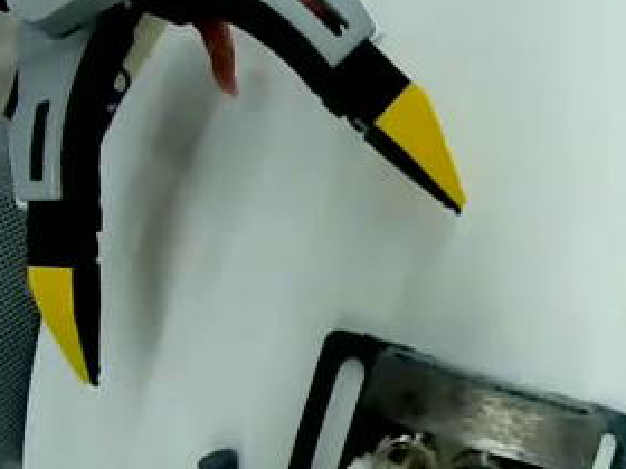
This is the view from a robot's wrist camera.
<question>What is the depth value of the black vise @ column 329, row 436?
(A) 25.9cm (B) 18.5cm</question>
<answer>(B)</answer>
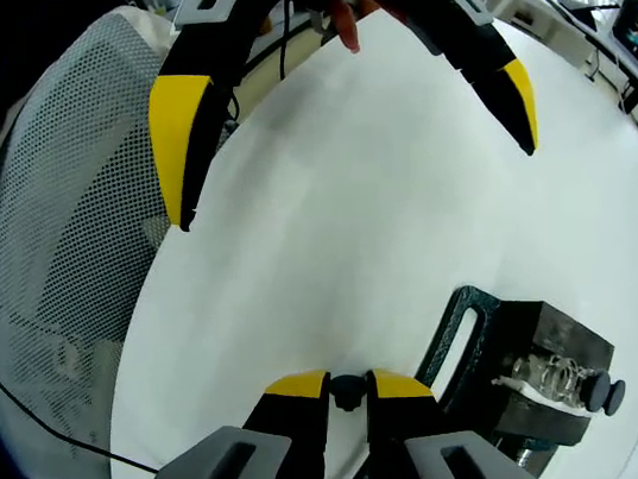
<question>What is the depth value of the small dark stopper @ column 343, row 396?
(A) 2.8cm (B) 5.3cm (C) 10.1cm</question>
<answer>(C)</answer>
